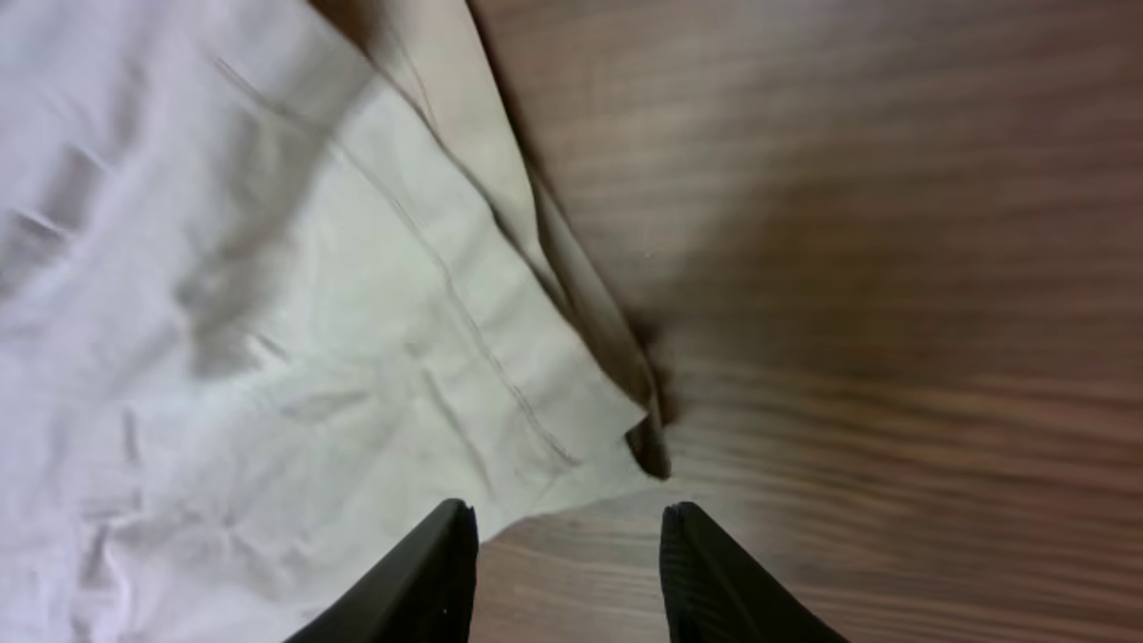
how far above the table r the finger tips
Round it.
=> The drop is 11 cm.
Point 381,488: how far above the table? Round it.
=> Its height is 0 cm.
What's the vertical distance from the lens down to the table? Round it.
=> The camera is at 18 cm.
